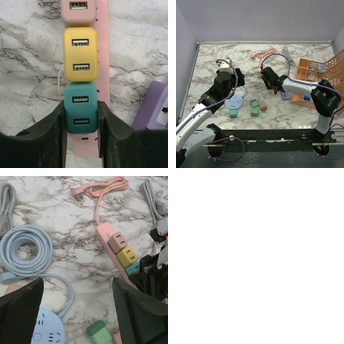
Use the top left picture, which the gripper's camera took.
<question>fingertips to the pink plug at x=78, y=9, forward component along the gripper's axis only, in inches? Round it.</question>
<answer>1 in more.</answer>
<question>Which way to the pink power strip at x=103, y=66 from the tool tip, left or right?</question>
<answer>Right, I think.</answer>
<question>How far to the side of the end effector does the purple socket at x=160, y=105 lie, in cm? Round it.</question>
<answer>Best guess: 9 cm to the right.</answer>
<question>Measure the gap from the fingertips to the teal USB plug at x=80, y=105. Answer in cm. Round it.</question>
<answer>About 3 cm.</answer>
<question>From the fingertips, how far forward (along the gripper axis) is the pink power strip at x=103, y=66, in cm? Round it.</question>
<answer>The pink power strip at x=103, y=66 is 4 cm ahead.</answer>
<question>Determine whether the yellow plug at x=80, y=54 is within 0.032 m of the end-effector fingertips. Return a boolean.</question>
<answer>false</answer>
